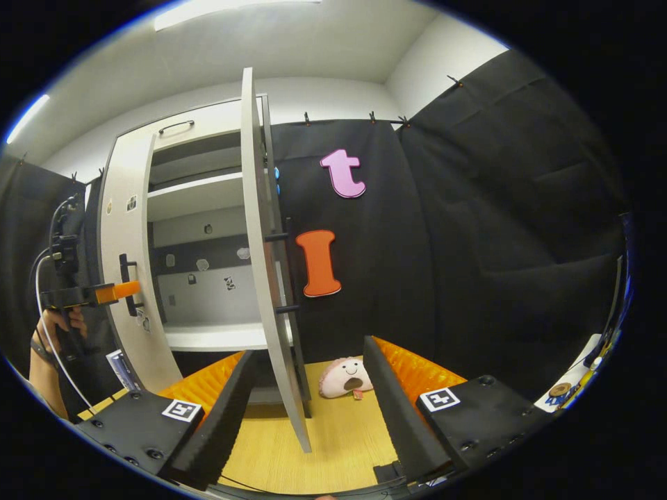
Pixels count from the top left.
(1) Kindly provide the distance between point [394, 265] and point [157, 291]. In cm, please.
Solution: 56.7 centimeters or so.
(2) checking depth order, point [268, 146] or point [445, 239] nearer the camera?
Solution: Point [268, 146] sits closer.
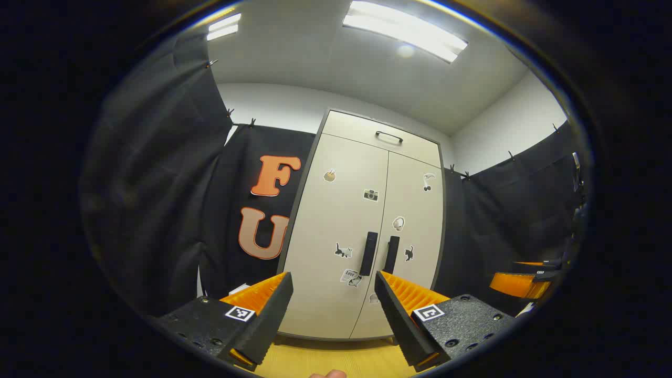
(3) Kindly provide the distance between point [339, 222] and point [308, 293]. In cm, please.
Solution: 25.5 centimeters or so.
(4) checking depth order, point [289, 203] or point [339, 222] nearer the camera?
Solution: Point [339, 222] sits closer.
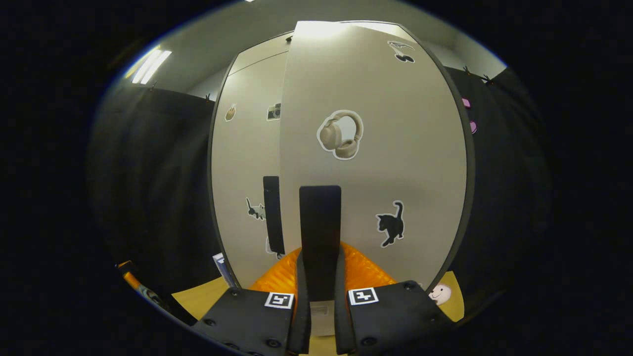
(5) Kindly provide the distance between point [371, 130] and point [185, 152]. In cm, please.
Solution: 98.0 centimeters or so.
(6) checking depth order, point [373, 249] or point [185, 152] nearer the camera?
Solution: Point [373, 249] sits closer.
